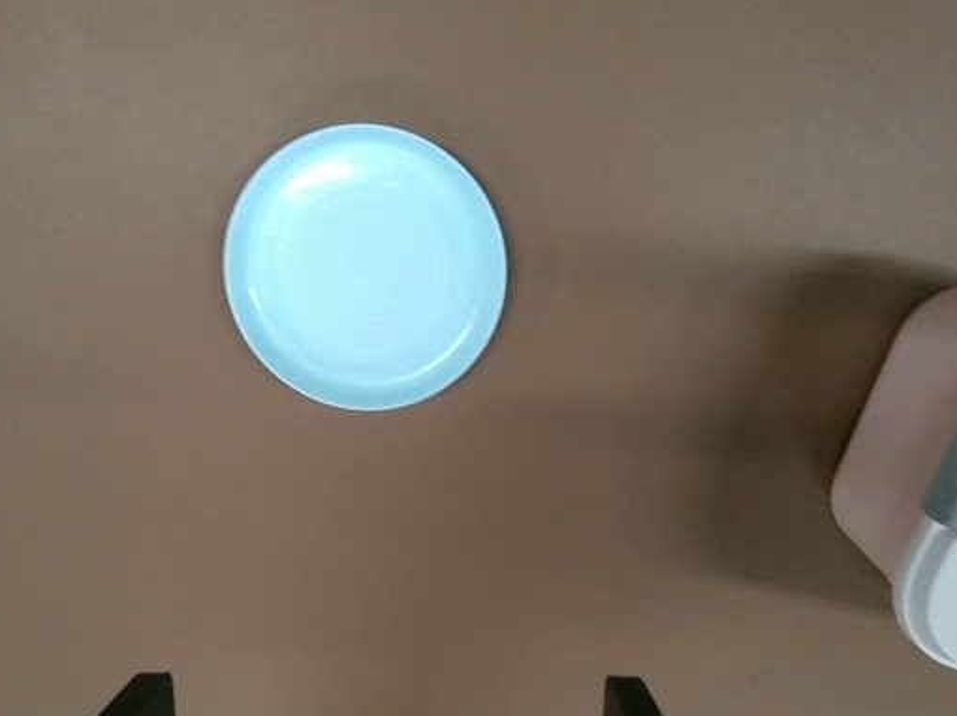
Query: Is it the pale rectangular box near [956, 493] or the light blue plate near [367, 265] that's farther from the camera?
Result: the light blue plate
Query: how wide the light blue plate near [367, 265] is?
Result: 0.188 m
Query: Roughly how far is the light blue plate near [367, 265] from the pale rectangular box near [956, 493] in the actual scene?
Result: 0.370 m
